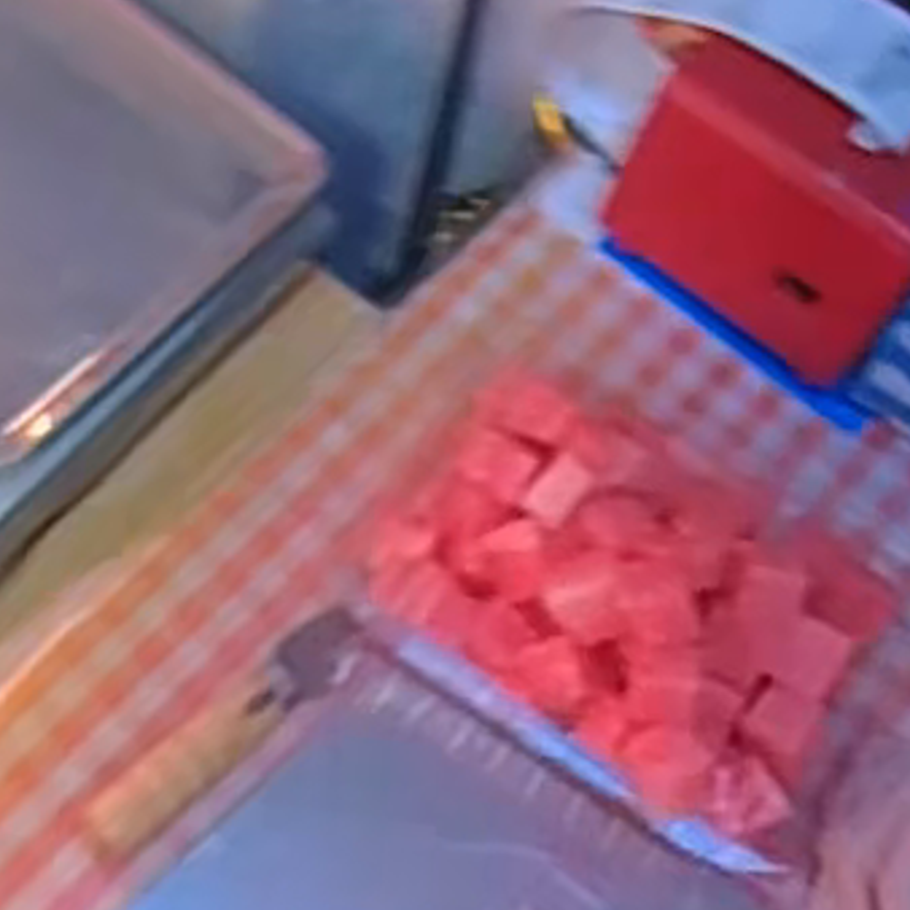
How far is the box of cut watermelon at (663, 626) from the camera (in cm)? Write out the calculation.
Endpoints: (387, 512), (804, 774)
Physical span ≈ 18.0 cm
Apparent span = sqrt((804 - 387)^2 + (774 - 512)^2) = 492 px
Focal length ≈ 1820 px
Distance from the camera = focal length * physical span / apparent span = 1820 * 18.0 / 492 = 66.6 cm
